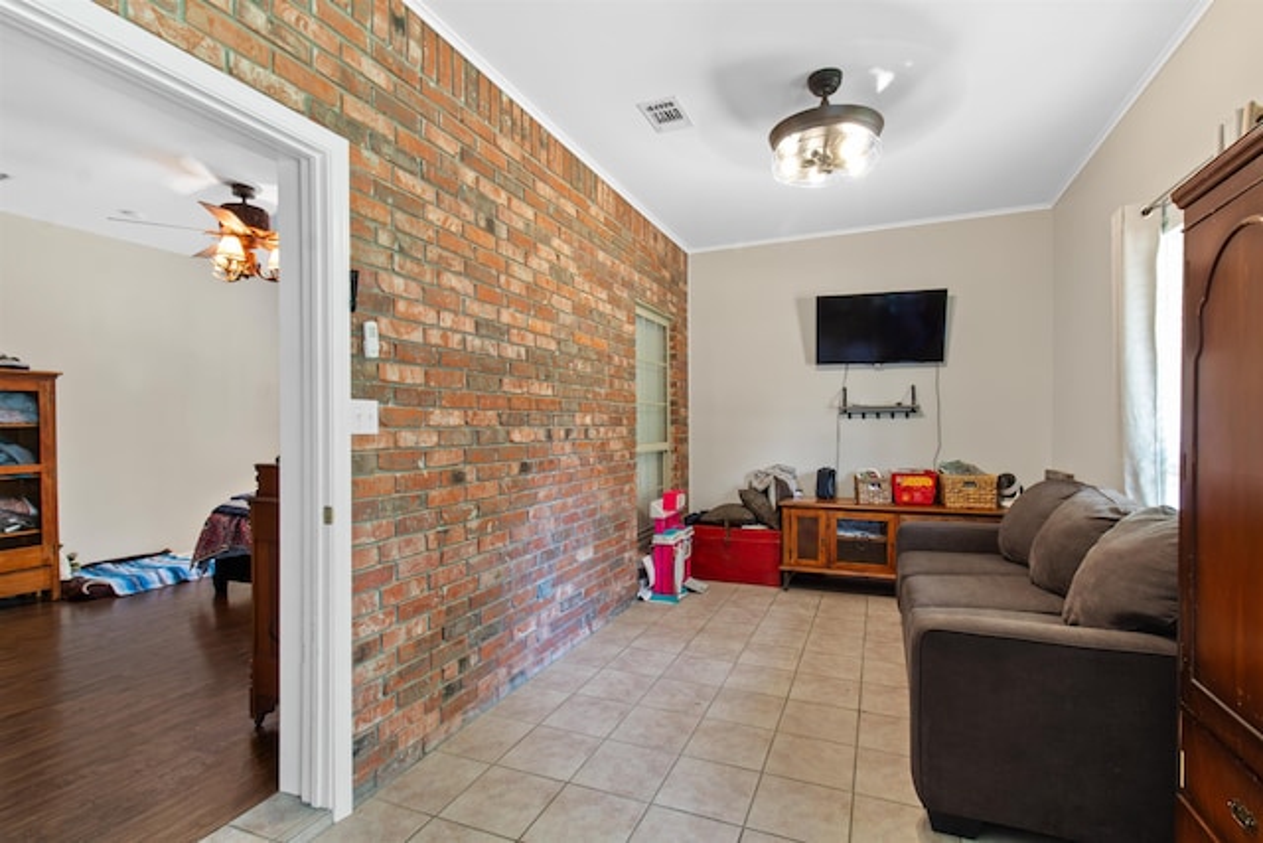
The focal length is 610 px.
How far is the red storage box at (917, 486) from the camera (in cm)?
403.9
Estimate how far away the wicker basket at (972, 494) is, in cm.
388.1
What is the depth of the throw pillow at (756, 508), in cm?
443.0
